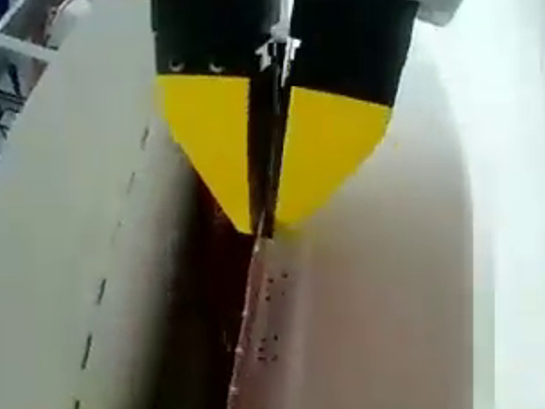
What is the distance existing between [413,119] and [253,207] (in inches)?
6.04

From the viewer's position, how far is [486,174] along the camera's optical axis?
16.0 centimetres

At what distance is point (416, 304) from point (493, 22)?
0.558 feet

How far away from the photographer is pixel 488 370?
4.87 inches

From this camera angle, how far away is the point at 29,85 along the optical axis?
232.0 cm

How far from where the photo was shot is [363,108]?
3.01 inches

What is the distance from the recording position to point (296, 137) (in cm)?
8.2

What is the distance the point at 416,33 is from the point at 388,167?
0.106 m

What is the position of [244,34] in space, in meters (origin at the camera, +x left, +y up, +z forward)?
(0.005, 0.033, 0.069)

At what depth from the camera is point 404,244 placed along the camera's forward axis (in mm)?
187

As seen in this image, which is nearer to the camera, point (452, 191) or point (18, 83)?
point (452, 191)

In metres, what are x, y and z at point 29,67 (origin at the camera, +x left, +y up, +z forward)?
(1.743, 1.096, 2.275)

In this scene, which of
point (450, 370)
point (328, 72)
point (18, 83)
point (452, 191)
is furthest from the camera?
point (18, 83)

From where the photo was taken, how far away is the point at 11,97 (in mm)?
2255

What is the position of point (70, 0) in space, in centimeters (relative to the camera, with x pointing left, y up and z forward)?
(139.7, 155.4, 220.6)

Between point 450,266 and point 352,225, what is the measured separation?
75mm

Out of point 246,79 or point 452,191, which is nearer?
point 246,79

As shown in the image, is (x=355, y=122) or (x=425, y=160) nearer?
(x=355, y=122)

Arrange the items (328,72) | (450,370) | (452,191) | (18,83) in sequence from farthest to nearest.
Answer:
(18,83), (452,191), (450,370), (328,72)

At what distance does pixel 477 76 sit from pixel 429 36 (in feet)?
0.195

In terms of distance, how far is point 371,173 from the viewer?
0.227m

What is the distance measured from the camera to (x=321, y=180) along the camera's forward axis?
0.090m
